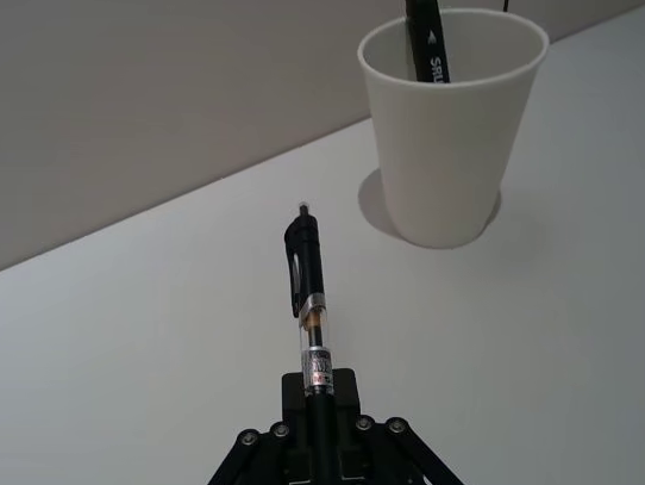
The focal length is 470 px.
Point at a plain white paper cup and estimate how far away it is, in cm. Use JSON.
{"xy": [446, 140], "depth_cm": 22.6}
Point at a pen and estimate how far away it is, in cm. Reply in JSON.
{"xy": [305, 296], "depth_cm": 18.5}
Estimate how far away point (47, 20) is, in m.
0.263
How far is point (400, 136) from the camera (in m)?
0.236
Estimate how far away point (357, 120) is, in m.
0.412
